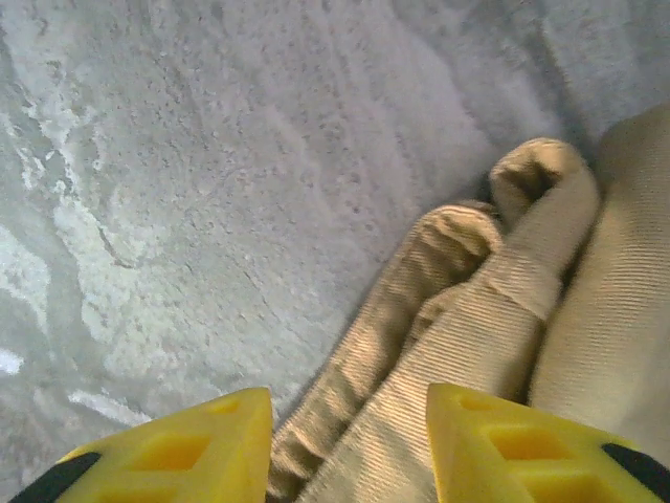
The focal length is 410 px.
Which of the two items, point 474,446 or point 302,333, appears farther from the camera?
point 302,333

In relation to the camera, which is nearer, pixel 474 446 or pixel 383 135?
pixel 474 446

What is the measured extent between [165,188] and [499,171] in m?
0.114

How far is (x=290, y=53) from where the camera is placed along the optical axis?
12.1 centimetres

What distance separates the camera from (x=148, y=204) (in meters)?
0.113

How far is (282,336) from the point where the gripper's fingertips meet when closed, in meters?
0.049

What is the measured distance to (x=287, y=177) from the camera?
12.8 cm

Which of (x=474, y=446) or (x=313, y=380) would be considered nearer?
(x=474, y=446)

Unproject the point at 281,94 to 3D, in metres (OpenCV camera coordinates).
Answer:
(-0.018, -0.047, 0.122)

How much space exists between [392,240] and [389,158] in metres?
0.029

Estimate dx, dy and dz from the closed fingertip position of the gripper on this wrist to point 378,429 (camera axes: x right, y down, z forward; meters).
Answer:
(0.011, 0.022, 0.040)

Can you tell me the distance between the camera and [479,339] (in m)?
0.128

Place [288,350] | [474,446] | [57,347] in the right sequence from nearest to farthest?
[474,446], [57,347], [288,350]

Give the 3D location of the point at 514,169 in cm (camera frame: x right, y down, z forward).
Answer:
(6.3, -3.0, 14.8)

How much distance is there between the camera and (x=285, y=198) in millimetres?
129

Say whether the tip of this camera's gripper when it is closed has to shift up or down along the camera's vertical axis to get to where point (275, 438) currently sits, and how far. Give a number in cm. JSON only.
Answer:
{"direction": "down", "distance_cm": 2.9}

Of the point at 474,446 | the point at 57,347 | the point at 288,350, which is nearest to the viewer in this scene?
the point at 474,446

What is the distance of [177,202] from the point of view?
0.379 ft

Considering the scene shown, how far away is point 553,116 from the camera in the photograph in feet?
0.558

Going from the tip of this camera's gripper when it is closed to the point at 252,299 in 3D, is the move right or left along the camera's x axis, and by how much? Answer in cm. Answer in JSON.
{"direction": "left", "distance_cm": 2.9}

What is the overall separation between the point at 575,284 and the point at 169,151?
13.2 centimetres

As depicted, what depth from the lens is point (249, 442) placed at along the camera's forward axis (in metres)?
0.074

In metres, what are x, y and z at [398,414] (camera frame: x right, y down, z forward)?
(0.019, 0.052, 0.130)

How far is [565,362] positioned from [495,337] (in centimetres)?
2.3

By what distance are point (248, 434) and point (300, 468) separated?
7.9cm

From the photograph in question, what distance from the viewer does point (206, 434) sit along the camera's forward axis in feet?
0.229

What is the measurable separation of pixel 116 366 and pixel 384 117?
0.113 meters
